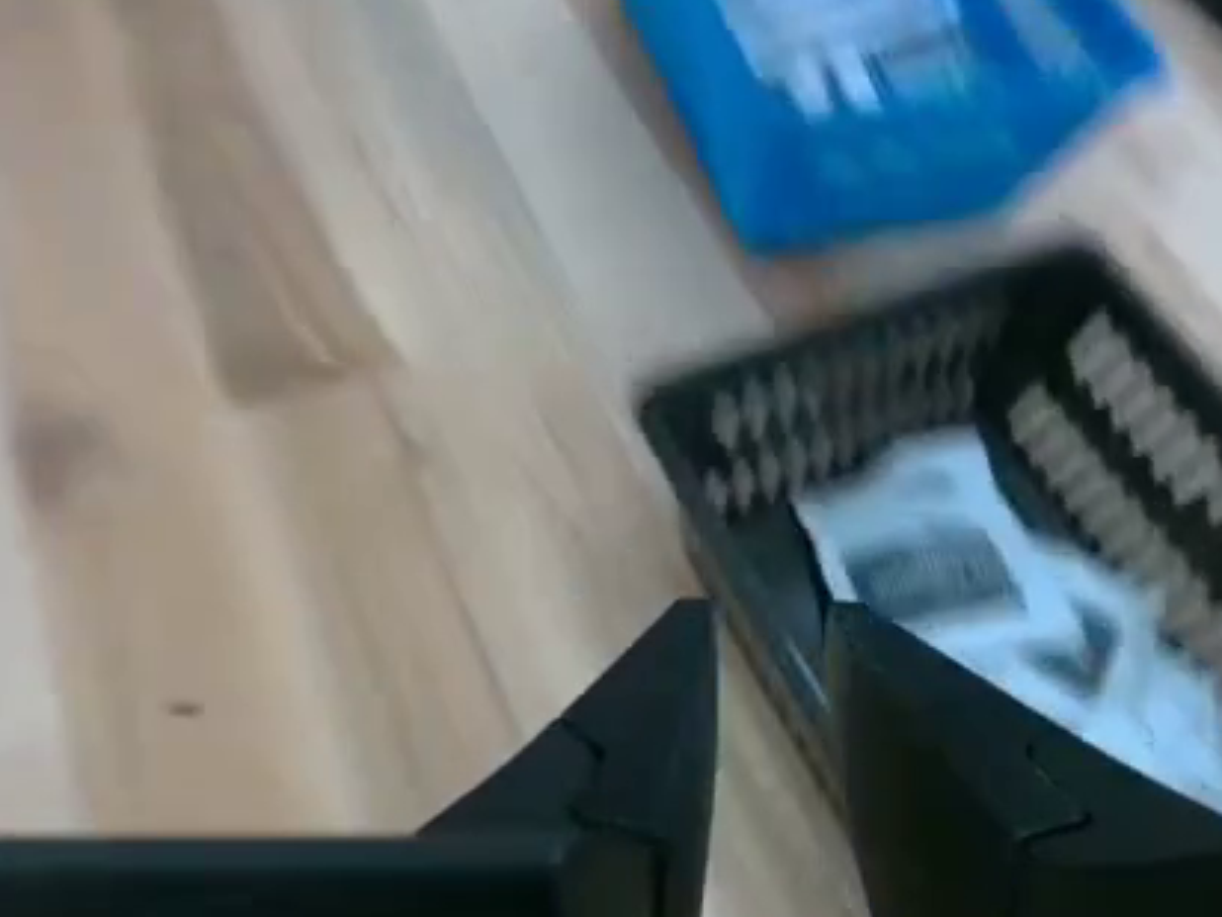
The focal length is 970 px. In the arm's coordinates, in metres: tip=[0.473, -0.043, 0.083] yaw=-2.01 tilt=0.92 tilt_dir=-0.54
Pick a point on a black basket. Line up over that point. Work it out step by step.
Black basket: at (1030, 354)
Where the gripper would land: (672, 816)
Gap right in the image: about 0.079 m
Gap up in the image: about 0.098 m
Image right, in the arm's axes = (cos(yaw), sin(yaw)) = (cos(-2.01), sin(-2.01)) = (-0.425, -0.905)
Image up, in the arm's axes = (-sin(yaw), cos(yaw)) = (0.905, -0.425)
Move = gap right * image right + gap up * image up = 0.079 * (-0.425, -0.905) + 0.098 * (0.905, -0.425) = (0.055, -0.113) m
Target = tip + move = (0.473, -0.043) + (0.055, -0.113) = (0.528, -0.156) m
Length of the move = sqrt(0.055^2 + (-0.113)^2) = 0.126 m
Lined up before the move (within 0.02 m)? 0.126 >= 0.02, so no
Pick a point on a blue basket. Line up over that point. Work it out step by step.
Blue basket: at (834, 167)
Where the gripper would land: (672, 816)
Gap right in the image: about 0.034 m
Gap up in the image: about 0.142 m
Image right, in the arm's axes = (cos(yaw), sin(yaw)) = (cos(-2.01), sin(-2.01)) = (-0.425, -0.905)
Image up, in the arm's axes = (-sin(yaw), cos(yaw)) = (0.905, -0.425)
Move = gap right * image right + gap up * image up = 0.034 * (-0.425, -0.905) + 0.142 * (0.905, -0.425) = (0.114, -0.091) m
Target = tip + move = (0.473, -0.043) + (0.114, -0.091) = (0.587, -0.134) m
Length of the move = sqrt(0.114^2 + (-0.091)^2) = 0.146 m
Lined up before the move (within 0.02 m)? 0.146 >= 0.02, so no
